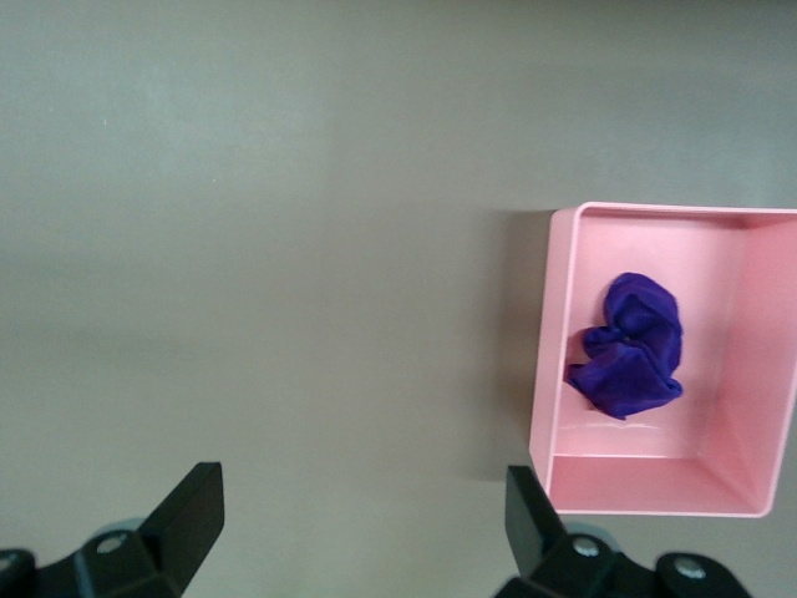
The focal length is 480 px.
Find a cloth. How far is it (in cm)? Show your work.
Pixel: (635, 351)
Edge pixels: (605, 411), (670, 295)
Size in pixels = √((670 - 605)² + (411 - 295)²) = 133 px
Real size ≈ 14.8 cm
Depth = focal length · real size / size in pixels = 480 · 14.8 / 133 = 53.4 cm
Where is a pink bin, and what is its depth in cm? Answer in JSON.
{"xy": [699, 455], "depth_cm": 59.1}
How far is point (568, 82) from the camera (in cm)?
50.5
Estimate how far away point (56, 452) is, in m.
0.592
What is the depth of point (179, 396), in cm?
57.6
